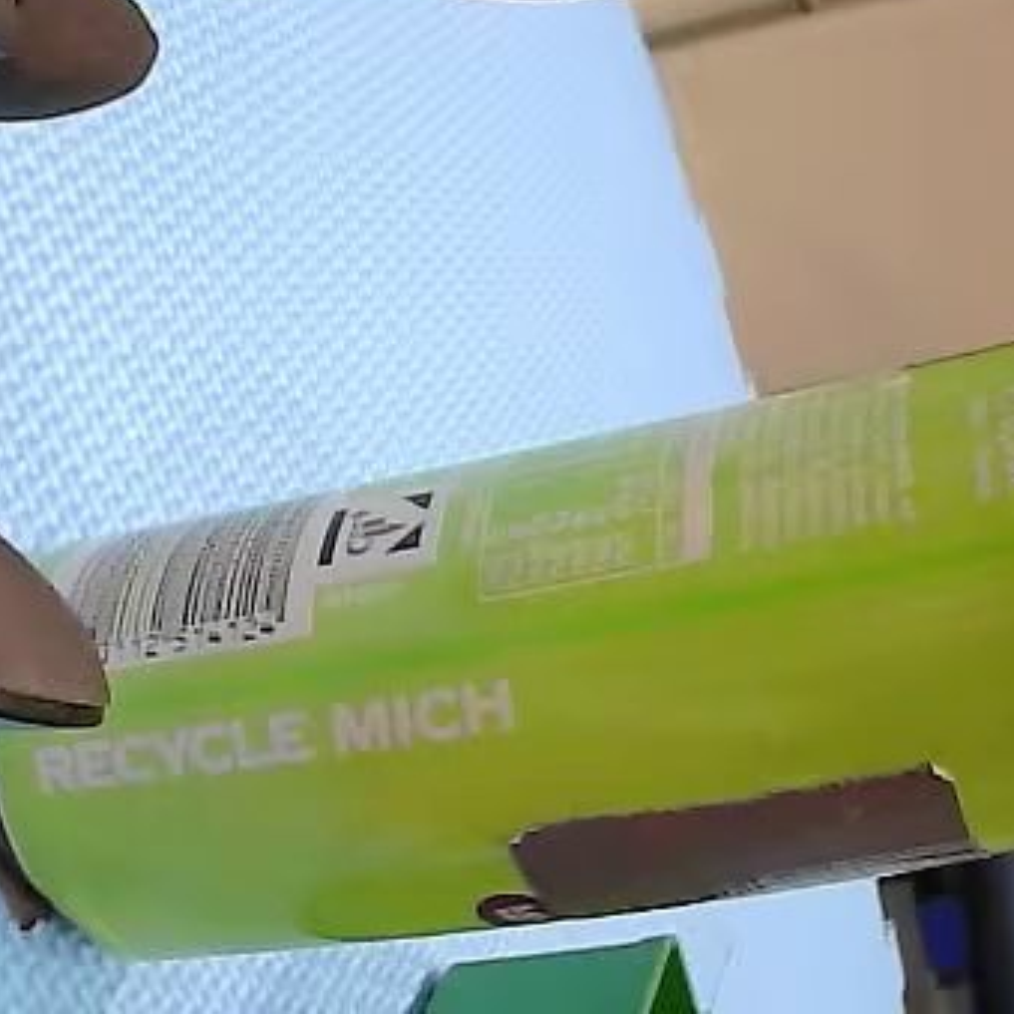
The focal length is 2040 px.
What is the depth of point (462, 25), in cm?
47.4
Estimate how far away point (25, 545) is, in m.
0.262
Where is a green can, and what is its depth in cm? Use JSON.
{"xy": [850, 626], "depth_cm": 19.7}
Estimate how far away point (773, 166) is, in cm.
243.1
